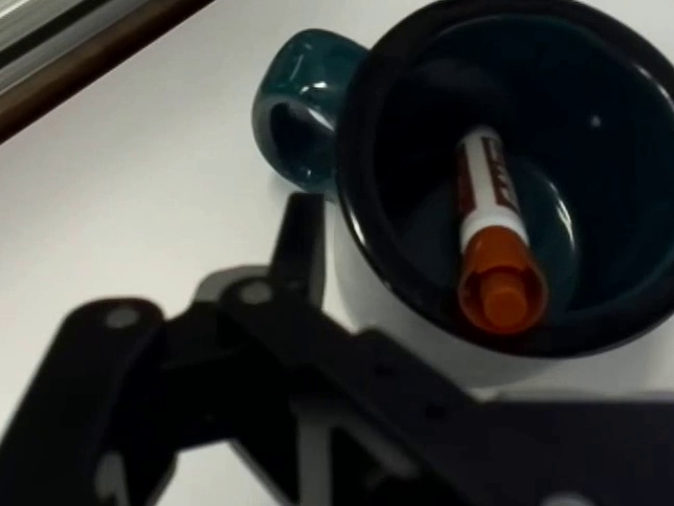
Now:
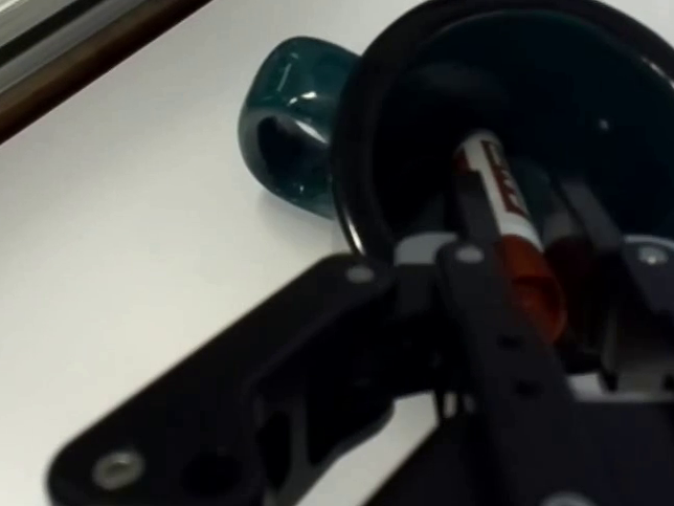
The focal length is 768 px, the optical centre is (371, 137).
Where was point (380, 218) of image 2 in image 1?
[381, 211]
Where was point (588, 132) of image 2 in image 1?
[576, 135]
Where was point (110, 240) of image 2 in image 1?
[114, 232]
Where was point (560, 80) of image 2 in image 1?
[549, 84]
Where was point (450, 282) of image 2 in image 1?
on the gripper
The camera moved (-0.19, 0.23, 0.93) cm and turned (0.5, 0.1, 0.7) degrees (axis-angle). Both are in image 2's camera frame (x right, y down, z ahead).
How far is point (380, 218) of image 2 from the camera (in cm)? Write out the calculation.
Same point in image 1: (381, 211)
Lens distortion: small
Without the rotation = (381, 211) rotated by (-0.5, -0.1, -0.7) degrees = (381, 218)
Shift in x = 381 − 380 = 1 px, too small to triangulate
Depth by eye ≈ 17.7 cm
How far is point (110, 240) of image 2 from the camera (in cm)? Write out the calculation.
Same point in image 1: (114, 232)
Lens distortion: small
Without the rotation = (114, 232) rotated by (-0.5, -0.1, -0.7) degrees = (113, 242)
Shift in x = 113 − 110 = 3 px, too small to triangulate
Depth by eye ≈ 26.4 cm
